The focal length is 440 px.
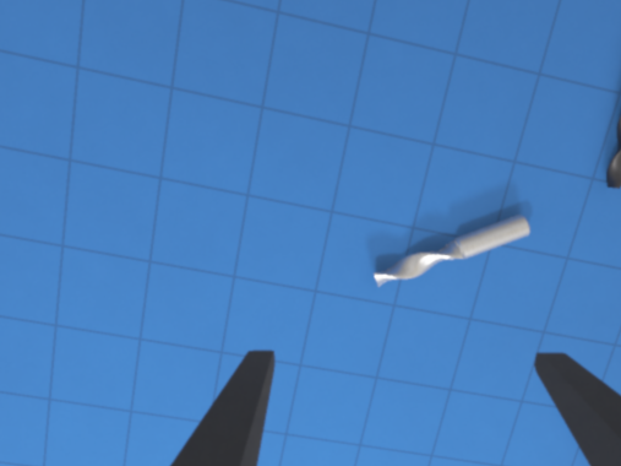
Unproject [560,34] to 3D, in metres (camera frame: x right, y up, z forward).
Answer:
(0.123, 0.097, 0.212)

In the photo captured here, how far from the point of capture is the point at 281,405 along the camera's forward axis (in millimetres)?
248

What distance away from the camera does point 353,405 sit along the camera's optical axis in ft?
0.81

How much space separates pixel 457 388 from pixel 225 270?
0.15m

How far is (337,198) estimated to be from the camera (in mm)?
227

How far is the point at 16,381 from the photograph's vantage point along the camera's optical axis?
0.802 ft

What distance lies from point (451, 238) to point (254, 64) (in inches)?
5.24

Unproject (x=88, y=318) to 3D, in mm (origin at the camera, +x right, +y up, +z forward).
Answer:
(-117, -45, 238)

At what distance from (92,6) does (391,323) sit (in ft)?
0.70

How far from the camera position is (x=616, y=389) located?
0.813ft

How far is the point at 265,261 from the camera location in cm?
23.3

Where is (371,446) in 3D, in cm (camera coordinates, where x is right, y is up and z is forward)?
(3.6, -12.6, 25.4)

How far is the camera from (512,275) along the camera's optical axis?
0.23 metres

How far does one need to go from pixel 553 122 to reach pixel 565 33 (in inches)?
1.65

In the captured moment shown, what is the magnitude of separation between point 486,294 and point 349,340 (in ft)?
0.26

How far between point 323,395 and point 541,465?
142 mm

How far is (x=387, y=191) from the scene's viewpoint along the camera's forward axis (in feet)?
0.74

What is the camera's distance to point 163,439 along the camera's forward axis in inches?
9.91
